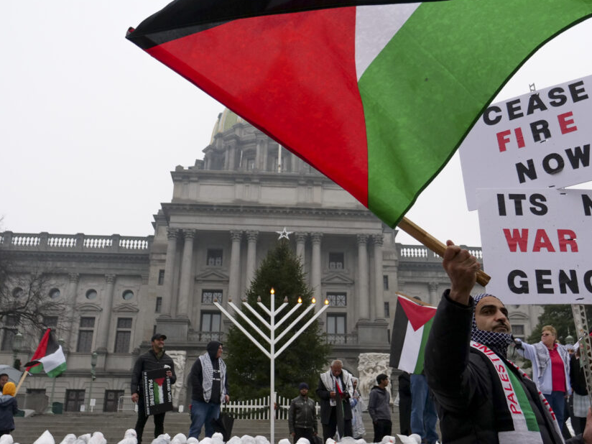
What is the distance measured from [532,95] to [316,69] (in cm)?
242

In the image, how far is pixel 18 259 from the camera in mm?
58130

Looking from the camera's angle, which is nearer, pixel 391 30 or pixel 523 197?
pixel 391 30

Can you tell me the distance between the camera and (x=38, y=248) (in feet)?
191

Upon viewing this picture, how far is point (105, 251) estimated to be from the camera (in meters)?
58.6

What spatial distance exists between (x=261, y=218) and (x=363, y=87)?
168 feet

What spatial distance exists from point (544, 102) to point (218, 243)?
1998 inches

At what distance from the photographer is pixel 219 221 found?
5432 centimetres

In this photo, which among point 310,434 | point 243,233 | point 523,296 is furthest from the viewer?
point 243,233

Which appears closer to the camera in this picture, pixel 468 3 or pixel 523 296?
pixel 468 3

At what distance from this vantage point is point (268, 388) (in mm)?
32009

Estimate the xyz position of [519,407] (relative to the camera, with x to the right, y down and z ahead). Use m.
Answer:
(0.95, 0.79, 2.91)

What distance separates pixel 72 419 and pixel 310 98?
24.3 m

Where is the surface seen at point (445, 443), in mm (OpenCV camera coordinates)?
(645, 960, 2986)

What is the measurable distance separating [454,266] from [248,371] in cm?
3076

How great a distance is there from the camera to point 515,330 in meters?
57.3

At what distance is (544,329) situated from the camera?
10.5 metres

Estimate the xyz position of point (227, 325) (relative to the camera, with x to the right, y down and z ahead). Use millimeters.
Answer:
(-4859, 7427, 50715)

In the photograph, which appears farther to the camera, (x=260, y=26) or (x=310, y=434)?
(x=310, y=434)

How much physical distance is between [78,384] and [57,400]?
177 cm

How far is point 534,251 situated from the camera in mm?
4616

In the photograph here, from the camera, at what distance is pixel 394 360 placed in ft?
43.9

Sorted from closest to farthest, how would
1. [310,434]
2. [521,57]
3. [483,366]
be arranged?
[483,366]
[521,57]
[310,434]
